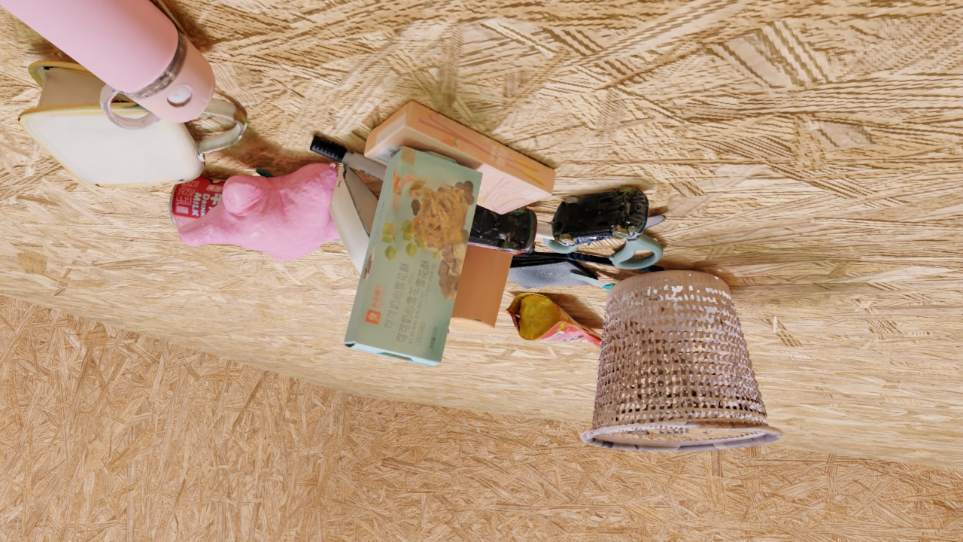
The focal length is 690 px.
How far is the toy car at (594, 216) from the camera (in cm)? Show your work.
Edges: (551, 221), (648, 211)
True size ≈ 9.4 cm
Apparent size = √((648 − 551)² + (221 − 211)²) = 98 px
Depth = focal length × true size ÷ apparent size = 690 × 9.4 ÷ 98 = 66.2 cm
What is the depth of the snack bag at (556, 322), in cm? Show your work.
Edges: (516, 329), (600, 336)
True size ≈ 13.8 cm
Apparent size = √((600 − 516)² + (336 − 329)²) = 84 px
Depth = focal length × true size ÷ apparent size = 690 × 13.8 ÷ 84 = 113.4 cm
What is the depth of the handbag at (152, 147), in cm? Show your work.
Edges: (28, 71), (246, 124)
True size ≈ 21.2 cm
Apparent size = √((246 − 28)² + (124 − 71)²) = 224 px
Depth = focal length × true size ÷ apparent size = 690 × 21.2 ÷ 224 = 65.3 cm
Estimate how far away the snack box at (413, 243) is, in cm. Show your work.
Edges: (441, 157), (392, 358)
True size ≈ 17.5 cm
Apparent size = √((441 − 392)² + (358 − 157)²) = 207 px
Depth = focal length × true size ÷ apparent size = 690 × 17.5 ÷ 207 = 58.3 cm
